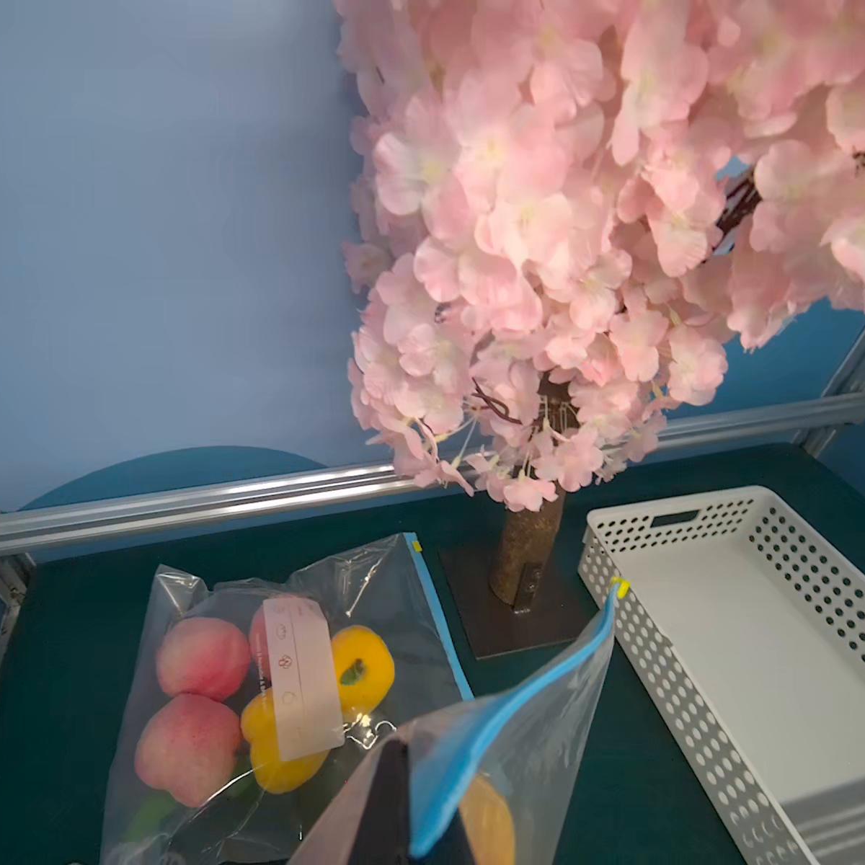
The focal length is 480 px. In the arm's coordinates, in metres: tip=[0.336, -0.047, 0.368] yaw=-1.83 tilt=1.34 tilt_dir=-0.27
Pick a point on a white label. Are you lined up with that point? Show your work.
White label: at (299, 635)
Going straight down, the gripper lands: below the image
Offset right in the image ~ -0.078 m
Offset up in the image ~ 0.184 m
Image right, in the arm's axes = (cos(yaw), sin(yaw)) = (cos(-1.83), sin(-1.83)) = (-0.256, -0.967)
Image up, in the arm's axes = (-sin(yaw), cos(yaw)) = (0.967, -0.256)
Move = offset right * image right + offset up * image up = -0.078 * (-0.256, -0.967) + 0.184 * (0.967, -0.256) = (0.198, 0.028) m
Goal = tip + move = (0.336, -0.047) + (0.198, 0.028) = (0.534, -0.019) m
Distance to move = sqrt(0.198**2 + 0.028**2) = 0.200 m
Lined up (within 0.02 m)? 0.200 >= 0.02, so no
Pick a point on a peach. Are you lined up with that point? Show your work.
Peach: at (203, 653)
Going straight down, the gripper lands: below the image
Offset right in the image ~ -0.155 m
Offset up in the image ~ 0.172 m
Image right, in the arm's axes = (cos(yaw), sin(yaw)) = (cos(-1.83), sin(-1.83)) = (-0.256, -0.967)
Image up, in the arm's axes = (-sin(yaw), cos(yaw)) = (0.967, -0.256)
Move = offset right * image right + offset up * image up = -0.155 * (-0.256, -0.967) + 0.172 * (0.967, -0.256) = (0.206, 0.106) m
Goal = tip + move = (0.336, -0.047) + (0.206, 0.106) = (0.542, 0.059) m
Distance to move = sqrt(0.206**2 + 0.106**2) = 0.232 m
Lined up (within 0.02 m)? 0.232 >= 0.02, so no
